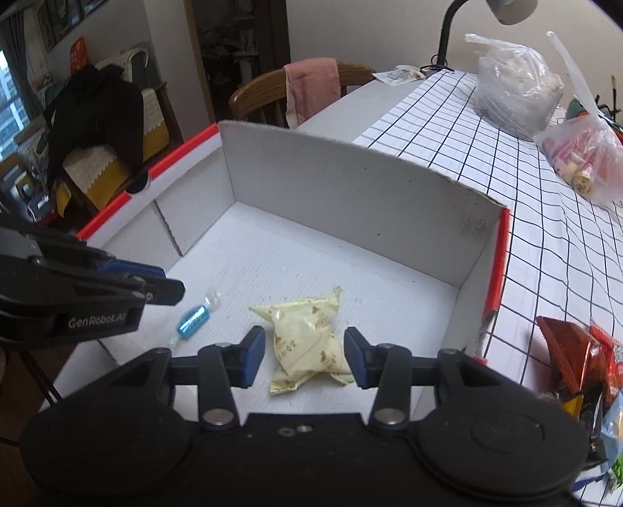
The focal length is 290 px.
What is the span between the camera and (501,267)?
141 mm

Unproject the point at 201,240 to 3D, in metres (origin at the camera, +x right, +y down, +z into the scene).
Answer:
(-0.117, -0.028, 0.309)

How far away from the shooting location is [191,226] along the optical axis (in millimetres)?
290

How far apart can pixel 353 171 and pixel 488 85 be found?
514 millimetres

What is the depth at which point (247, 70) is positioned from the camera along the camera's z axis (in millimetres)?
2548

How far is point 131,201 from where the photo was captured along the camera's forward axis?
20.9 centimetres

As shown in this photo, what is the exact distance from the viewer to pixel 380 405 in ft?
0.199

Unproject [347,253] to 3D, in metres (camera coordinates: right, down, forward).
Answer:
(0.041, -0.012, 0.285)

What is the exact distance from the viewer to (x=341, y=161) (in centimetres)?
22.9

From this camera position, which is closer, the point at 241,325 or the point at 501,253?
the point at 501,253

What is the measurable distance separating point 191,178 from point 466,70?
89.4 centimetres

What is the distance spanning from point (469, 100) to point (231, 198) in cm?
65.4

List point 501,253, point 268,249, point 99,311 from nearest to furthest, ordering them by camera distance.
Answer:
point 99,311
point 501,253
point 268,249

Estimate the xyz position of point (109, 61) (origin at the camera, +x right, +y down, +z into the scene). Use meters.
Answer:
(-1.292, -1.340, 1.202)

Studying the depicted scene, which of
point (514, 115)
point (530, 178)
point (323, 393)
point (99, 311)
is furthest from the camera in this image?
point (514, 115)

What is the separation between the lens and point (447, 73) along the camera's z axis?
0.615 meters

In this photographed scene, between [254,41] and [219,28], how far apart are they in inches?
28.92

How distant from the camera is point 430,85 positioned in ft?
1.887

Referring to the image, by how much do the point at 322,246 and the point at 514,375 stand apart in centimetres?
22.8

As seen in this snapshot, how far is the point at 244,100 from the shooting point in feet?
1.914

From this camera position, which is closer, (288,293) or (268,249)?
(288,293)

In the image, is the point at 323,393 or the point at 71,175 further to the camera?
the point at 71,175

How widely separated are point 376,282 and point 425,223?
2.83 inches
